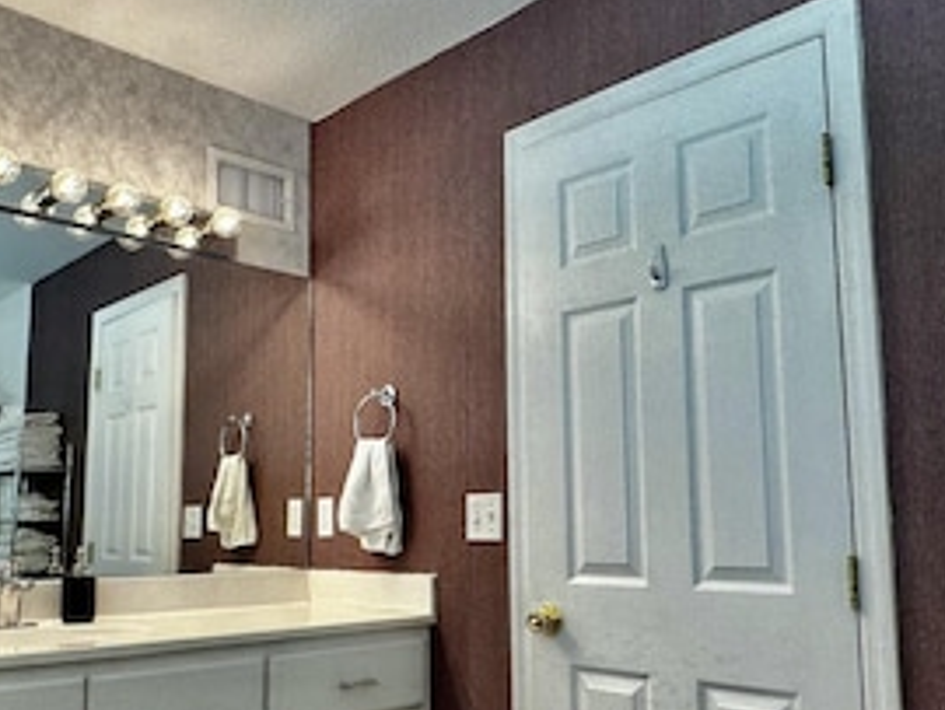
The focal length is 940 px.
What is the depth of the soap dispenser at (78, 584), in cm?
229.7
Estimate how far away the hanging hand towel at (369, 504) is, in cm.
247.1
